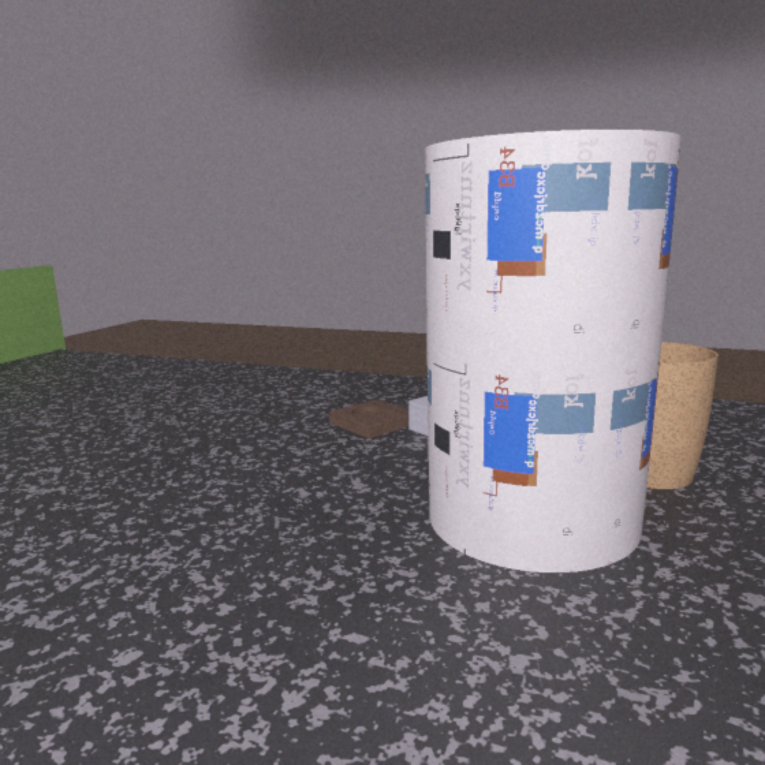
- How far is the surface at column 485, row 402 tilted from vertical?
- ~1°.
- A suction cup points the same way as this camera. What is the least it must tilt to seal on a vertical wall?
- ~15°.
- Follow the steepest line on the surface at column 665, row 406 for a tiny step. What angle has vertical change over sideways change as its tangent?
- ~88°.
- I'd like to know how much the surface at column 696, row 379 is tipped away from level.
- ~90°.
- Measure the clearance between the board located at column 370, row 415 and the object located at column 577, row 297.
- ~12.3 cm.
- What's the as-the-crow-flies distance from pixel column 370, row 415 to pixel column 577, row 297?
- ~32.5 cm.
